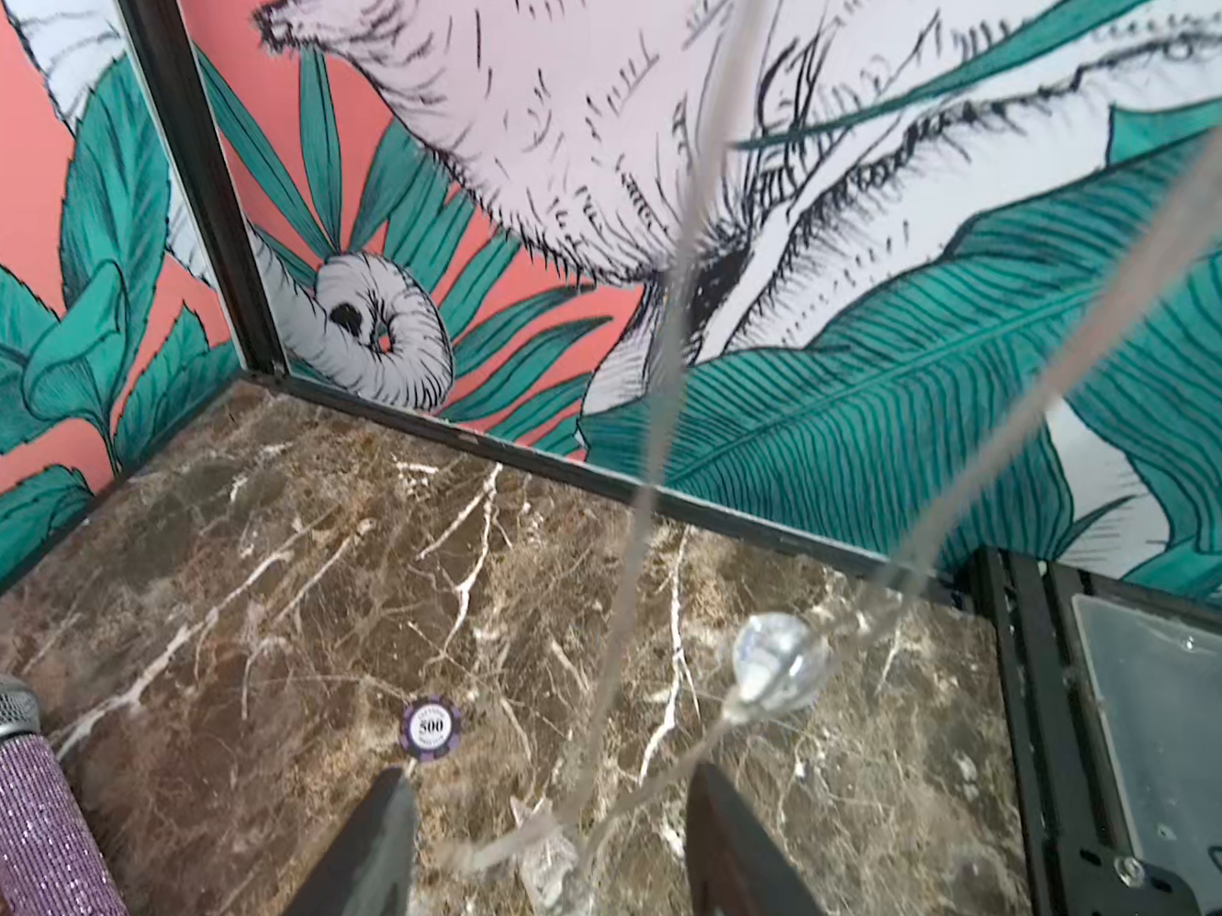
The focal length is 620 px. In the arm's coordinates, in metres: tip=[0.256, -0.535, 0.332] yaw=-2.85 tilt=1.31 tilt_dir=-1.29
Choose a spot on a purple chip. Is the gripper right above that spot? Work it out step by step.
Purple chip: pixel (430, 727)
Where the gripper would land: below the image
Offset right in the image ≈ -0.073 m
Offset up in the image ≈ 0.149 m
Image right, in the arm's axes = (cos(yaw), sin(yaw)) = (cos(-2.85), sin(-2.85)) = (-0.958, -0.287)
Image up, in the arm's axes = (-sin(yaw), cos(yaw)) = (0.287, -0.958)
Move = offset right × image right + offset up × image up = -0.073 × (-0.958, -0.287) + 0.149 × (0.287, -0.958) = (0.113, -0.122) m
New position = tip + move = (0.256, -0.535) + (0.113, -0.122) = (0.369, -0.657) m
Length of the move = √(0.113² + (-0.122)²) = 0.166 m
Lined up (within 0.02 m)? 0.166 ≥ 0.02, so no
